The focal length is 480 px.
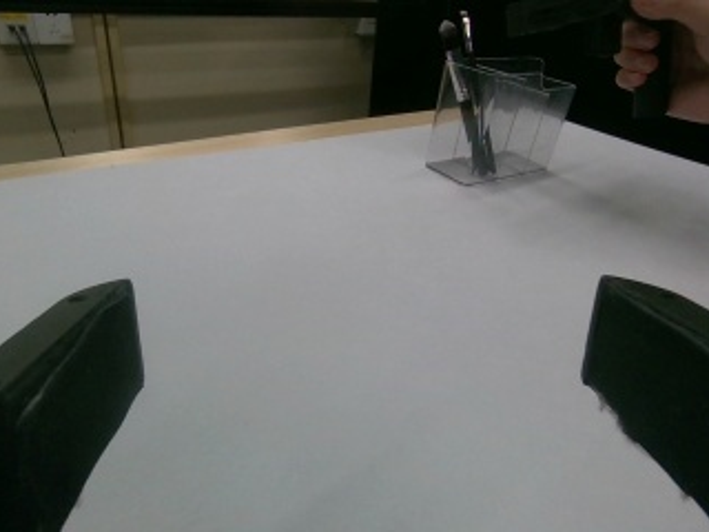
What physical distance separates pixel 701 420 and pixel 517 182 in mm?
429

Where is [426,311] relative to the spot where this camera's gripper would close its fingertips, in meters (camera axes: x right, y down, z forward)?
(0.042, 0.019, 0.174)

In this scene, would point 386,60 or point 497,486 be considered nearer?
point 497,486

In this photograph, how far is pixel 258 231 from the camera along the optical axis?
0.34m

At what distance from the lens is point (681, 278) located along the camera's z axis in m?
0.36

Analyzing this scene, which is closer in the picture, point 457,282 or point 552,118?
point 457,282

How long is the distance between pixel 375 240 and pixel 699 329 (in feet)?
0.91

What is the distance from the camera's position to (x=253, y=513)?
17.3 cm

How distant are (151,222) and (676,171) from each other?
1.799 ft

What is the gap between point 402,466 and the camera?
19.9 centimetres

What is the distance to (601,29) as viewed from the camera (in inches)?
15.10

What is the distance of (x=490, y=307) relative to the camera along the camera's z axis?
0.30 m

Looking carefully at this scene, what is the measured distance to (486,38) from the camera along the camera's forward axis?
1.11 meters

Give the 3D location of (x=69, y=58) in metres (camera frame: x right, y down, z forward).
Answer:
(-0.761, -0.555, 1.220)

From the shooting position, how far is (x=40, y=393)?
0.06 meters

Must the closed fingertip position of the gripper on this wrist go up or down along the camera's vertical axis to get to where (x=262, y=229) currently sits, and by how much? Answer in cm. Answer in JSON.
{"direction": "up", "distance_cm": 3.4}

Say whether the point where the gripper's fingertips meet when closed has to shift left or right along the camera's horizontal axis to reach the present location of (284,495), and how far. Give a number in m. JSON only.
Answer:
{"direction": "left", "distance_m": 0.027}

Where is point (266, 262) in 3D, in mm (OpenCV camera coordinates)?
(-57, -2, 310)

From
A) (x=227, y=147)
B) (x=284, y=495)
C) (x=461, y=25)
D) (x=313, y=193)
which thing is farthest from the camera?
(x=227, y=147)

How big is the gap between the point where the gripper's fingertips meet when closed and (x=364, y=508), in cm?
10.7

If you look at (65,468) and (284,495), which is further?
(284,495)

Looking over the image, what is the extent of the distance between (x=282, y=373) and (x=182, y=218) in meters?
0.17

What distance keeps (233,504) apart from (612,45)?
16.29 inches

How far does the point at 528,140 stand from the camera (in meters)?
0.47

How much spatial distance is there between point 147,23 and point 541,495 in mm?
1509

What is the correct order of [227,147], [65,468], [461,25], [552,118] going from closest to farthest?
[65,468] → [461,25] → [552,118] → [227,147]

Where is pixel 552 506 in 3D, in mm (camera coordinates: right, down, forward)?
(77, 94, 194)
